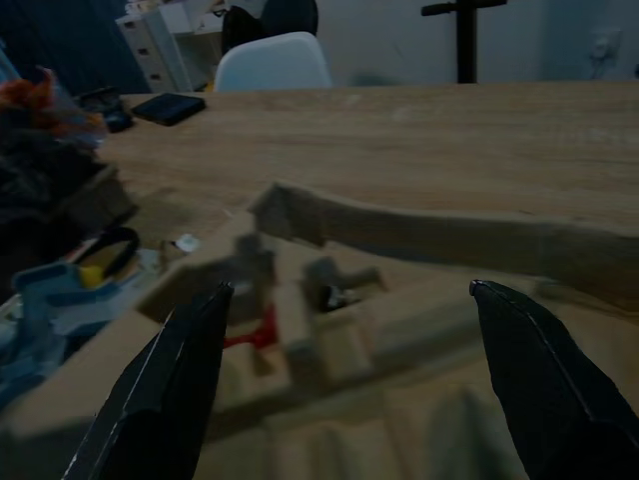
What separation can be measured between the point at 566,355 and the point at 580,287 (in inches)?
5.58

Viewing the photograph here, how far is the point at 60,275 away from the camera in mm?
305

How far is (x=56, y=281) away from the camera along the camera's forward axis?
0.304 metres

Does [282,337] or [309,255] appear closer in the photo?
[282,337]

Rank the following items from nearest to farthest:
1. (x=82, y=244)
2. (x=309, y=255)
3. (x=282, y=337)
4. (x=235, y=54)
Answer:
(x=282, y=337) < (x=309, y=255) < (x=82, y=244) < (x=235, y=54)

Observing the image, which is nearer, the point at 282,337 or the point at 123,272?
the point at 282,337

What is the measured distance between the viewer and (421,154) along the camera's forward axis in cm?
37.4

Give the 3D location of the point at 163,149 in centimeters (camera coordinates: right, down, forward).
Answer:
(-22.0, -12.1, 57.0)

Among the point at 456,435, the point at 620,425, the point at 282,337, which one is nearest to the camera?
the point at 620,425

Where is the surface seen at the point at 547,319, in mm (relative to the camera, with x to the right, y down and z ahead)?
(46, 17, 81)

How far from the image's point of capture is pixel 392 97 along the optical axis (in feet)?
1.668

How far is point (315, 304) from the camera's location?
0.220 meters

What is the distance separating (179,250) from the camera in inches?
12.96

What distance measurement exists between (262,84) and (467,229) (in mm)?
745

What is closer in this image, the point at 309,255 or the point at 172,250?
the point at 309,255

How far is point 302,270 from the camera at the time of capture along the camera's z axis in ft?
0.750

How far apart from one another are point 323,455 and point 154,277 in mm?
196

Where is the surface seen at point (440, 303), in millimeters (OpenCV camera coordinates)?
(54, 30, 179)

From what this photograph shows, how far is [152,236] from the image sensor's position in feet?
1.224

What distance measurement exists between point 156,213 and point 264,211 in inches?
7.48

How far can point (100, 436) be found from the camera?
0.064 m

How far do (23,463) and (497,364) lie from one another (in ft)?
0.634

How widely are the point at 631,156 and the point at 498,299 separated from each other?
285 mm
